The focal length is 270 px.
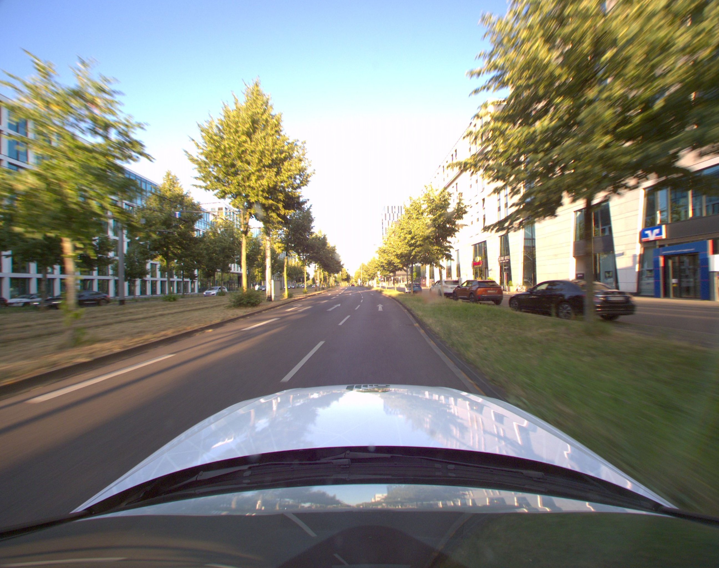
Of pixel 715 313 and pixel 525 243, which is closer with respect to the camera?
pixel 715 313

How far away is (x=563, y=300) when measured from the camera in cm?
964

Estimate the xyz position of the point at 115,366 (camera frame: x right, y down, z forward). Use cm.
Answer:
(-471, 157, 509)

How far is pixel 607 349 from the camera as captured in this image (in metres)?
5.04

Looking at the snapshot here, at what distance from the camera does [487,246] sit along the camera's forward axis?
36.9 meters

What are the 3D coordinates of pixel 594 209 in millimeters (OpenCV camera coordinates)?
(4458, -1398, 5210)

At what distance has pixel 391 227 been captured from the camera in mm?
35279

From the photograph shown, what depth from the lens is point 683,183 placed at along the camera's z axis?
4903 millimetres

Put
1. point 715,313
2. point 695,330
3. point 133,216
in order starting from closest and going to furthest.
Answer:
point 133,216
point 695,330
point 715,313

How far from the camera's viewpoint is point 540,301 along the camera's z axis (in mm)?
10620

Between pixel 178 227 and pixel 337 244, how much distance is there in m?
32.8

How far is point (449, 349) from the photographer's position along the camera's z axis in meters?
5.78

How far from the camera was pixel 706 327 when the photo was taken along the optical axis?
24.7 ft

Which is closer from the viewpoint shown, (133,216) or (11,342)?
(133,216)

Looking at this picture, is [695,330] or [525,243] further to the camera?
[525,243]

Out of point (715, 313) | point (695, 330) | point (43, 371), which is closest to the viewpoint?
point (43, 371)

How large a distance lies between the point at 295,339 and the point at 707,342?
907 centimetres

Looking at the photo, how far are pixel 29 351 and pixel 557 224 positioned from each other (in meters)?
31.6

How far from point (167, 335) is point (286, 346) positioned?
3475 mm

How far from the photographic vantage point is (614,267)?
64.5 feet

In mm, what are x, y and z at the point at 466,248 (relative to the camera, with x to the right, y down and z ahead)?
(16660, -5484, 43879)

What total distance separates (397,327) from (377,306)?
27.4ft

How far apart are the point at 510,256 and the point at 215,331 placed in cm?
3232
